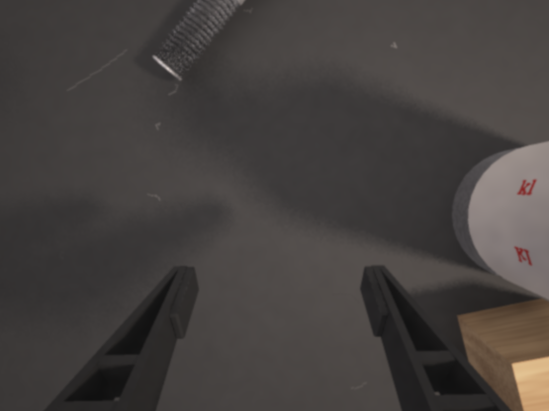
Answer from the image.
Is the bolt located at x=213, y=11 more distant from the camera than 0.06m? yes
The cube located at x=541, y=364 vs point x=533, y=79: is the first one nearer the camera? yes
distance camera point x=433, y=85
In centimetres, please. It's roughly 13.5cm from the lens.
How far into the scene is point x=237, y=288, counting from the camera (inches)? Point x=237, y=288 sits about 6.0in away.
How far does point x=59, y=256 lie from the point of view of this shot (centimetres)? The depth is 16.6cm.
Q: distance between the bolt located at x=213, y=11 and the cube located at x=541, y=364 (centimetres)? Around 18.9cm.
